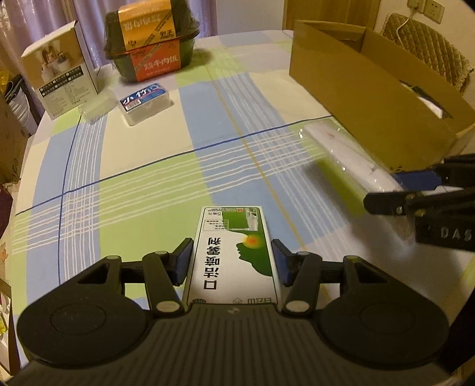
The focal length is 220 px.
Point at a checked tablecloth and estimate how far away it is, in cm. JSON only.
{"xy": [148, 166], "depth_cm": 28.4}
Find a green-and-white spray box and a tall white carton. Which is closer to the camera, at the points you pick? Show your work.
Green-and-white spray box: at (234, 255), depth ~ 13.6 cm
Tall white carton: at (62, 71), depth ~ 30.3 cm
Compare the depths: 13.6 < 30.3
Closer to the camera: green-and-white spray box
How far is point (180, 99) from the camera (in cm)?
36.6
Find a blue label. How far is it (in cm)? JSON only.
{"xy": [143, 95], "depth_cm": 32.9}
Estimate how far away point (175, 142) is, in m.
0.307
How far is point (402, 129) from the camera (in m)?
0.207
